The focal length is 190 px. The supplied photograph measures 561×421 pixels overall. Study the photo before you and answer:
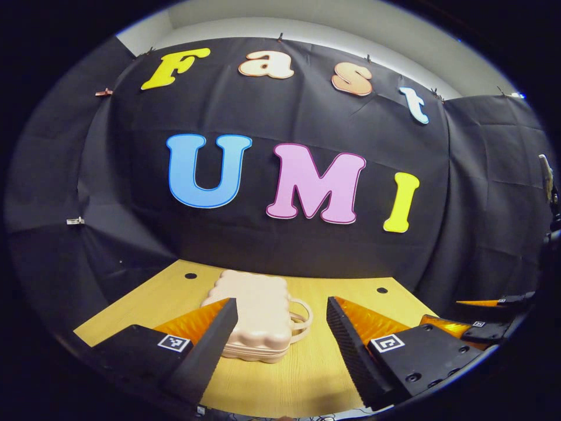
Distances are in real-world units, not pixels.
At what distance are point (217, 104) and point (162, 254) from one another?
31.68 inches

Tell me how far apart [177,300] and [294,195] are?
24.87 inches

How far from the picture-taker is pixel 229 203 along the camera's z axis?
0.707 metres

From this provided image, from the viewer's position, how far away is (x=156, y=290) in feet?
1.757

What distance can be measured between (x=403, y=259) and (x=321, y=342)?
0.668 metres

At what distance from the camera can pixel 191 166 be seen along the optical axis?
65.2 cm

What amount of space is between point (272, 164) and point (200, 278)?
0.610 meters

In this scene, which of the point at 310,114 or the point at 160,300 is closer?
the point at 160,300

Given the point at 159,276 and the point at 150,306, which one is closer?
the point at 150,306

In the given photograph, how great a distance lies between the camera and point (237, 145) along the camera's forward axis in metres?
0.655

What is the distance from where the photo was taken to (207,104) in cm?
61.9

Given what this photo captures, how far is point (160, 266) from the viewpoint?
2.445 ft

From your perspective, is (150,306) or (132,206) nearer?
(150,306)

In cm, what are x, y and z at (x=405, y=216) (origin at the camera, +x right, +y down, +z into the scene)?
(58.8, 2.7, 73.7)

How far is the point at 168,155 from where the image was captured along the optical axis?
25.33 inches

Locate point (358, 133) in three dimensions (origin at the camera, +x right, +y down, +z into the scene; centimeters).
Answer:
(32.0, -36.4, 66.3)

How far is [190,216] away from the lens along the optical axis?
710mm

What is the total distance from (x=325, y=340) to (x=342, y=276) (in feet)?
1.386

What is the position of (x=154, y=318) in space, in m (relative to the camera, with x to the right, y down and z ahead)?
(-0.399, 0.384, 0.391)

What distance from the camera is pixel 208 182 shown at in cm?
67.7

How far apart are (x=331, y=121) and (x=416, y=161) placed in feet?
1.531
